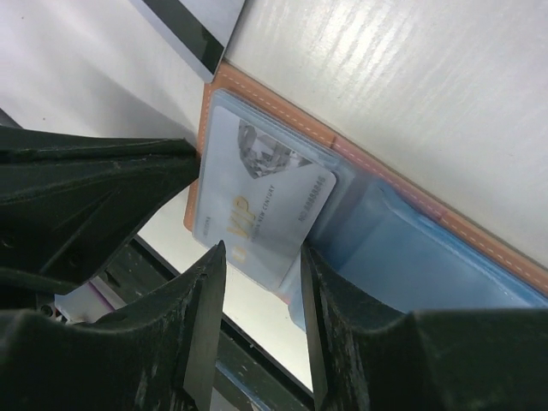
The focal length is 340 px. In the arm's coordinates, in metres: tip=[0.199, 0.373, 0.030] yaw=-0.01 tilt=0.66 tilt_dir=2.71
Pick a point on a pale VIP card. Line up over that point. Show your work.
Pale VIP card: pixel (263, 193)
Spot straight below the gripper: (271, 243)
Error right in the picture ≈ -0.002 m
Error up in the picture ≈ 0.027 m
Picture right, in the arm's axes = (cos(yaw), sin(yaw)) = (cos(-0.01), sin(-0.01)) = (1.000, -0.010)
Picture up, in the arm's axes = (-sin(yaw), cos(yaw)) = (0.010, 1.000)
Move = error right × picture right + error up × picture up = -0.002 × (1.000, -0.010) + 0.027 × (0.010, 1.000) = (-0.002, 0.027) m
Target = tip + move = (0.199, 0.373) + (-0.002, 0.027) = (0.197, 0.400) m
Length of the move = √((-0.002)² + 0.027²) = 0.027 m
Lined up to begin with (within 0.02 m)? 0.027 ≥ 0.02, so no
